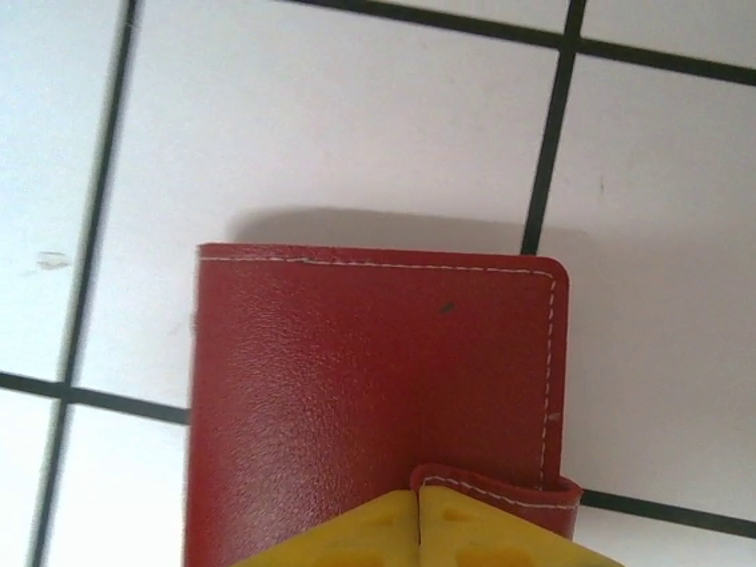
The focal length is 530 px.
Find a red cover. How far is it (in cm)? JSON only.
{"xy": [355, 370], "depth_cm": 10.6}
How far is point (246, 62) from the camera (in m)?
0.119
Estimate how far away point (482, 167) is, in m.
0.119
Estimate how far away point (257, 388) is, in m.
0.109
